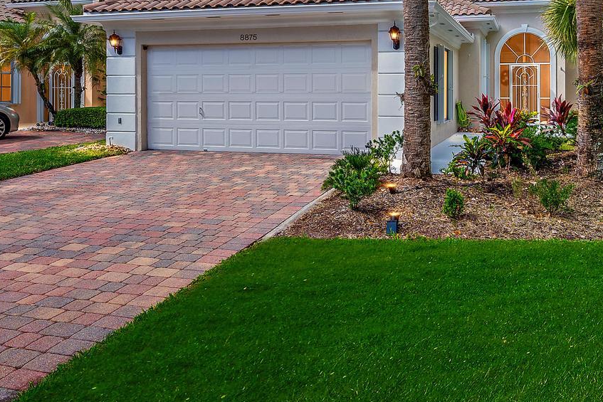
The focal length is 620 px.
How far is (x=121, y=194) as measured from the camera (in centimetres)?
898

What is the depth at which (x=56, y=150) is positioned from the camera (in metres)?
13.4

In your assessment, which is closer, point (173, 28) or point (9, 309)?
point (9, 309)

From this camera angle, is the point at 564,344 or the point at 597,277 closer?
the point at 564,344

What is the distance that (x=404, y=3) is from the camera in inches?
304

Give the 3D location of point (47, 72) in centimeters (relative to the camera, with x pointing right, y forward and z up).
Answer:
(-686, 1802, 367)

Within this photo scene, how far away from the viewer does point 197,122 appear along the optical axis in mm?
13041

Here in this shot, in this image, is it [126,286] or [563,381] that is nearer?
[563,381]

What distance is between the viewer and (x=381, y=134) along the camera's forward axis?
1142 centimetres

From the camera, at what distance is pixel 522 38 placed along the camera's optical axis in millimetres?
16714

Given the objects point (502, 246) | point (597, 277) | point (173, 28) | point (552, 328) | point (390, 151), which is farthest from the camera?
point (173, 28)

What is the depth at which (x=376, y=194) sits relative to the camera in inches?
306

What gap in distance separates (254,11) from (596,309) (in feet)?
28.9

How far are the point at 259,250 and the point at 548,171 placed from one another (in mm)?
4767

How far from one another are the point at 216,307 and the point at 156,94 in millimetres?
9438

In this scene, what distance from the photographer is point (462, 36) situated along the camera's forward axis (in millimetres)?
14865

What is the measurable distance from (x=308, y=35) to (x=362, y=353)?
9.05m

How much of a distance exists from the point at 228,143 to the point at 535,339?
32.1 feet

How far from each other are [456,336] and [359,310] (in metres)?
0.77

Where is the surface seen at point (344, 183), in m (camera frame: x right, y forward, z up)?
(0.52, 7.17, 0.22)

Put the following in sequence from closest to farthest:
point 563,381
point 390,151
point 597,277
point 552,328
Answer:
point 563,381 → point 552,328 → point 597,277 → point 390,151

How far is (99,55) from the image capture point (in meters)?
17.3

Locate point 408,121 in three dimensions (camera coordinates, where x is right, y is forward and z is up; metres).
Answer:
(1.42, 8.00, 1.05)
